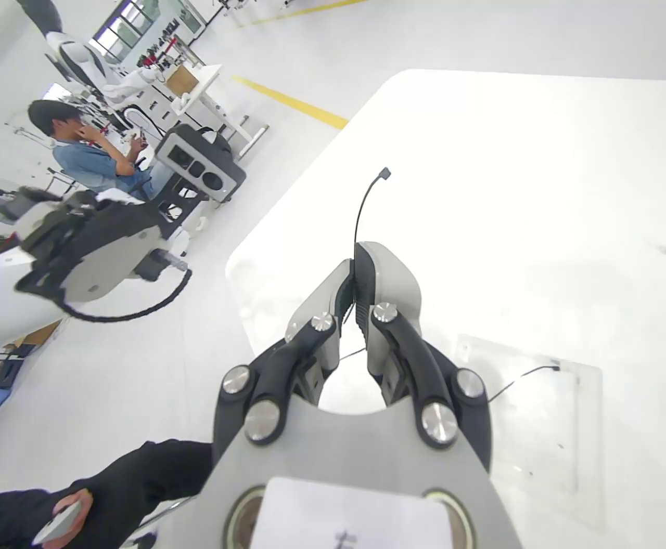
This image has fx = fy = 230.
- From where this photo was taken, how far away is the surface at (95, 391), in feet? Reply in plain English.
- From the lens, the surface at (95, 391) is about 6.1 feet away.
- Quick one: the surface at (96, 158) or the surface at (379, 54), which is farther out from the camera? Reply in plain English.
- For the surface at (379, 54) versus the surface at (96, 158), the deeper object is the surface at (379, 54).
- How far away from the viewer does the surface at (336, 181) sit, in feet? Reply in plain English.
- The distance from the camera to the surface at (336, 181) is 1.5 feet.
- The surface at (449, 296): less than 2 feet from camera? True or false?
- true
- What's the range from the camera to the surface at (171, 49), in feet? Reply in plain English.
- The surface at (171, 49) appears at a camera distance of 14.1 feet.
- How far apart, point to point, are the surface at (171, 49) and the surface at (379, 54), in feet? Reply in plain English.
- Taking depth into account, the surface at (171, 49) and the surface at (379, 54) are 15.7 feet apart.
